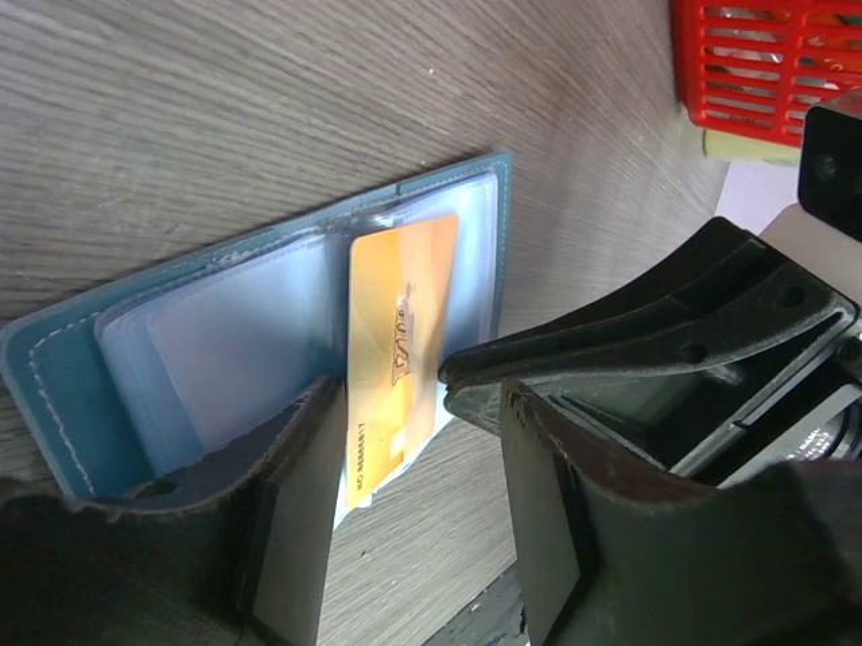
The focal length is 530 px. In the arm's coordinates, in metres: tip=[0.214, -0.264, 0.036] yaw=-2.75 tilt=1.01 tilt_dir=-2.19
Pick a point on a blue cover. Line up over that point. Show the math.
Blue cover: pixel (55, 370)
Spot straight below the gripper: (380, 375)
Offset right in the image ≈ -0.075 m
Offset up in the image ≈ 0.031 m
Image right, in the arm's axes = (cos(yaw), sin(yaw)) = (cos(-2.75), sin(-2.75)) = (-0.924, -0.382)
Image up, in the arm's axes = (-sin(yaw), cos(yaw)) = (0.382, -0.924)
Move = offset right × image right + offset up × image up = -0.075 × (-0.924, -0.382) + 0.031 × (0.382, -0.924) = (0.081, 0.000) m
New position = tip + move = (0.214, -0.264) + (0.081, 0.000) = (0.295, -0.264) m
Length of the move = √(0.081² + 0.000²) = 0.081 m
Lined up to begin with (within 0.02 m)? 0.081 ≥ 0.02, so no
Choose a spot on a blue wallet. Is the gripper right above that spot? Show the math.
Blue wallet: pixel (136, 376)
Spot straight below the gripper: (380, 375)
Offset right in the image ≈ -0.063 m
Offset up in the image ≈ 0.025 m
Image right, in the arm's axes = (cos(yaw), sin(yaw)) = (cos(-2.75), sin(-2.75)) = (-0.924, -0.382)
Image up, in the arm's axes = (-sin(yaw), cos(yaw)) = (0.382, -0.924)
Move = offset right × image right + offset up × image up = -0.063 × (-0.924, -0.382) + 0.025 × (0.382, -0.924) = (0.068, 0.001) m
New position = tip + move = (0.214, -0.264) + (0.068, 0.001) = (0.282, -0.263) m
Length of the move = √(0.068² + 0.001²) = 0.068 m
Lined up (within 0.02 m)? 0.068 ≥ 0.02, so no
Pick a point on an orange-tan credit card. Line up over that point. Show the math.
Orange-tan credit card: pixel (399, 265)
Spot straight below the gripper: (380, 375)
Offset right in the image ≈ 0.009 m
Offset up in the image ≈ 0.032 m
Image right, in the arm's axes = (cos(yaw), sin(yaw)) = (cos(-2.75), sin(-2.75)) = (-0.924, -0.382)
Image up, in the arm's axes = (-sin(yaw), cos(yaw)) = (0.382, -0.924)
Move = offset right × image right + offset up × image up = 0.009 × (-0.924, -0.382) + 0.032 × (0.382, -0.924) = (0.004, -0.033) m
New position = tip + move = (0.214, -0.264) + (0.004, -0.033) = (0.218, -0.297) m
Length of the move = √(0.004² + (-0.033)²) = 0.033 m
Lined up to begin with (within 0.02 m)? 0.033 ≥ 0.02, so no
